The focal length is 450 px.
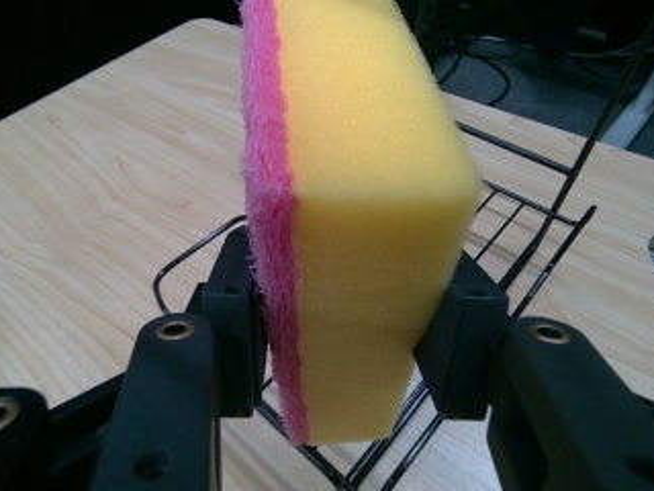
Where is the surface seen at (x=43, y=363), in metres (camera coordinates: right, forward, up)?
(-0.167, 0.251, -0.070)

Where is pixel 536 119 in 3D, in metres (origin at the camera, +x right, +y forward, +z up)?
(0.676, 1.479, 0.408)

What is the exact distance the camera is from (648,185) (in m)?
0.32

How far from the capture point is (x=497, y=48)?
5.803 feet

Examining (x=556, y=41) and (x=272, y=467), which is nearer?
(x=272, y=467)

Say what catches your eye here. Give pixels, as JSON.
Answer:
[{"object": "black wire rack", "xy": [522, 219]}]

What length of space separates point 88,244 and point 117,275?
4.2cm

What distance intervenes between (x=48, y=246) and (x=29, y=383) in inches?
4.26

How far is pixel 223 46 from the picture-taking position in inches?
19.45

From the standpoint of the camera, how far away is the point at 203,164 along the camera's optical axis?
36.0 cm

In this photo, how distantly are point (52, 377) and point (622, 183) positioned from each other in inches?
15.57

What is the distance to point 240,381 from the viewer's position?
7.9 cm

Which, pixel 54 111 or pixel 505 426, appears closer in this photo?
pixel 505 426

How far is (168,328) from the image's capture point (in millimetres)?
72

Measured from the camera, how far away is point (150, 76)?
0.46 meters

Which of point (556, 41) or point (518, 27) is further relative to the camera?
point (518, 27)

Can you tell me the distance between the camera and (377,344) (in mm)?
82

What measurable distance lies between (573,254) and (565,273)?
0.056ft
